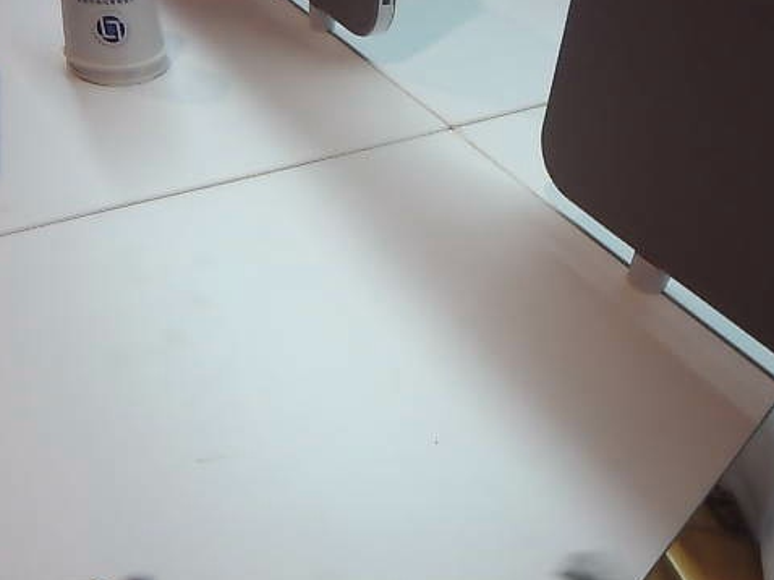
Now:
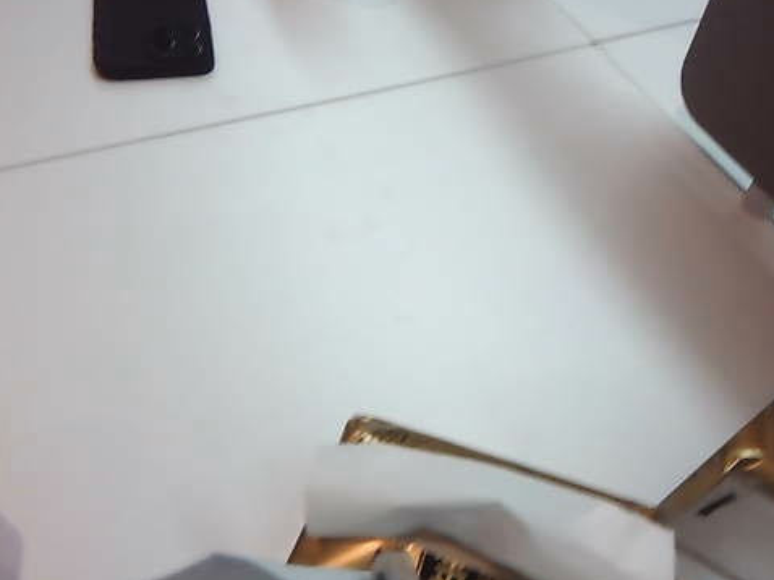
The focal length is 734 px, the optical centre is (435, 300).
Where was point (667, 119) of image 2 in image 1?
[535, 195]
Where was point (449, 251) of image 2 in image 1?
[281, 364]
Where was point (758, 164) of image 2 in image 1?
[637, 233]
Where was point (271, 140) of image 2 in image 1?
[57, 251]
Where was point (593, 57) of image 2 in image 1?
[450, 141]
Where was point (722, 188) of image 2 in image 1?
[603, 264]
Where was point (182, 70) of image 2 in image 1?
out of view
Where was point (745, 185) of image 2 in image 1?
[628, 258]
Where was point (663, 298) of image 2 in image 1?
[548, 395]
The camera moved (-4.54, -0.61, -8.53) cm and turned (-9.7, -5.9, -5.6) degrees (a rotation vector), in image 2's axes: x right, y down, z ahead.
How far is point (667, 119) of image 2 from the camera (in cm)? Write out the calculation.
In image 1: (535, 195)
Lens distortion: small
Without the rotation = (535, 195) rotated by (9.7, 5.9, 5.6) degrees = (636, 75)
Shift in y = 75 - 119 = -44 px
Pixels from centre = 75 - 300 = -225 px
Depth = (focal length × move down - pixels from centre × move ahead) / shift = (734 × (-0.61) - (-225) × (-8.53)) / (-44) = (-447.74 - 1919.25) / (-44) = -2366.99 / (-44) = 53.8 cm
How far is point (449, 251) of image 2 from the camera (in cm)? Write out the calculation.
In image 1: (281, 364)
Lens distortion: small
Without the rotation = (281, 364) rotated by (9.7, 5.9, 5.6) degrees = (359, 228)
Shift in x = 359 - 449 = -90 px
Pixels from centre = 359 - 435 = -76 px
Depth = (focal length × move right - pixels from centre × move ahead) / shift = (734 × (-4.54) - (-76) × (-8.53)) / (-90) = (-3332.36 - 648.28) / (-90) = -3980.64 / (-90) = 44.2 cm
